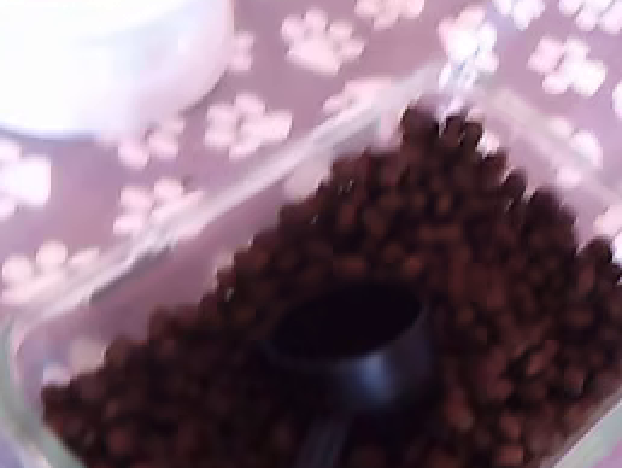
The depth at the surface at (54,27) is 33 cm.
The z-distance from the camera to the surface at (415,42) is 43 cm.
In camera coordinates, the surface at (208,30) has a depth of 39 cm.
The camera is separated from the surface at (613,317) by 31 cm.
The surface at (456,281) is at a depth of 31 cm.
The surface at (442,322) appears at a camera distance of 30 cm.
The surface at (128,404) lies at roughly 27 cm from the camera.
